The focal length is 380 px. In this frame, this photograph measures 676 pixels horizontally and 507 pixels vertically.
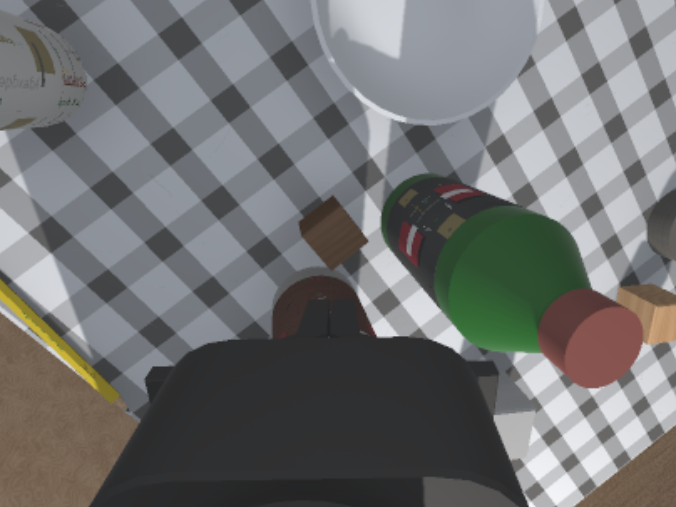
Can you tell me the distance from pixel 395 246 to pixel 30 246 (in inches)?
8.37

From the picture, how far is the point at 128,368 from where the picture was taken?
26.9 cm

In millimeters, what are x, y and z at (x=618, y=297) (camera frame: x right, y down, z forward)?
(236, 33, 320)

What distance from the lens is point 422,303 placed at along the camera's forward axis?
290 mm

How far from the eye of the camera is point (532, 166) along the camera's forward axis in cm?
26.4

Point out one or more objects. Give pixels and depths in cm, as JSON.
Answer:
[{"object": "bottle", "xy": [509, 278], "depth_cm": 14.6}, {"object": "cube", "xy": [656, 312], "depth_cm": 29.0}, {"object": "pencil", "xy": [40, 327], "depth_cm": 24.2}, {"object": "block", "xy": [332, 233], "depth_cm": 22.6}]

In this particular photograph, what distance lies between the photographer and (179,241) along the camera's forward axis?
0.24 m

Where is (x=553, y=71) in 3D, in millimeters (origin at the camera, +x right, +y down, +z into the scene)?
(149, -127, 240)

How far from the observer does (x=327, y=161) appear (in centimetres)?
23.8

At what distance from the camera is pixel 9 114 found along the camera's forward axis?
153 millimetres

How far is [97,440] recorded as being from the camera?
660 mm

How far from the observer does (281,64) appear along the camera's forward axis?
0.21 metres
